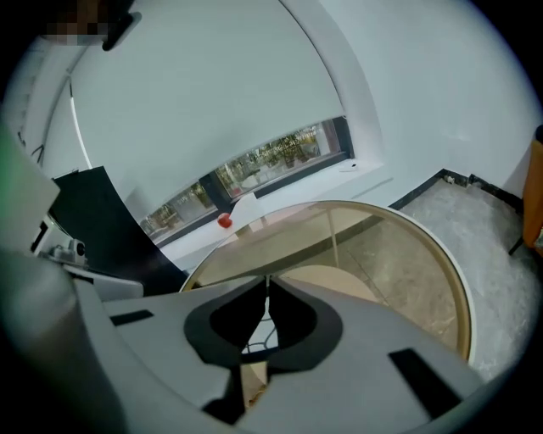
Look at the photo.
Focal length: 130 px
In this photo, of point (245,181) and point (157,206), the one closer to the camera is point (157,206).
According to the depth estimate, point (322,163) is 771 mm from the camera.
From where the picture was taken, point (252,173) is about 927 mm away.
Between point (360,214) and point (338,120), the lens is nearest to point (360,214).
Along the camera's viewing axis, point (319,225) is 418 mm out.
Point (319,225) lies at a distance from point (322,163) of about 547 mm.
